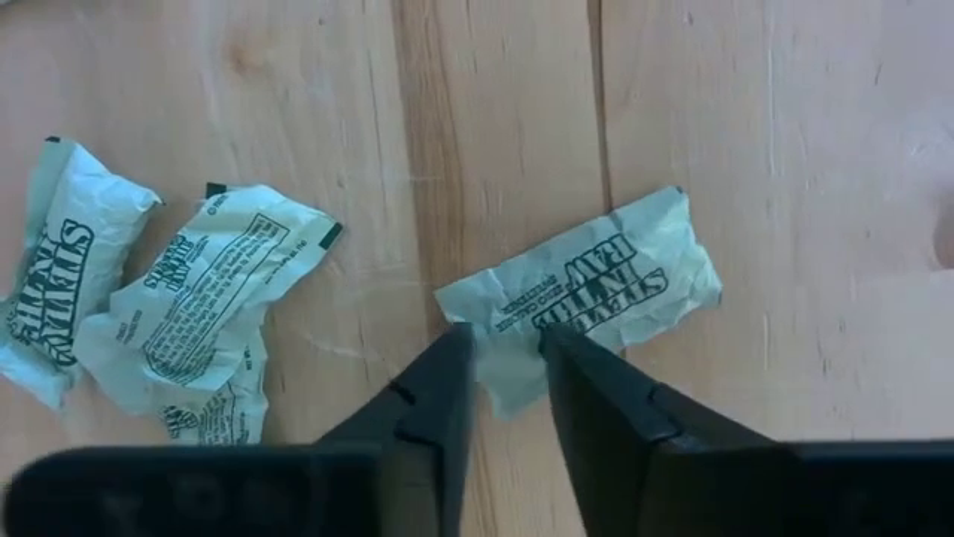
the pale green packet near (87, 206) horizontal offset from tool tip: Left by 90 mm.
